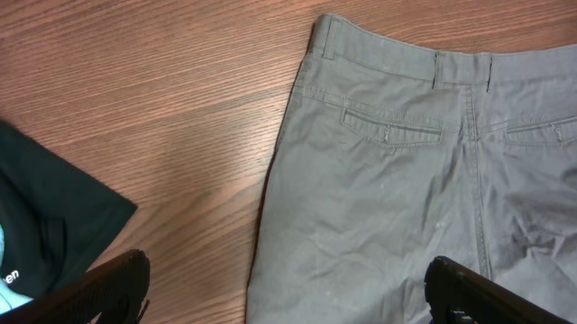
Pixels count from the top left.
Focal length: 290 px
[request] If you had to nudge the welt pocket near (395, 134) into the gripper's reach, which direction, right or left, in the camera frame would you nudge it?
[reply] left
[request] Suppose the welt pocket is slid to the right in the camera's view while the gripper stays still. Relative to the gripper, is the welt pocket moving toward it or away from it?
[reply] away from it
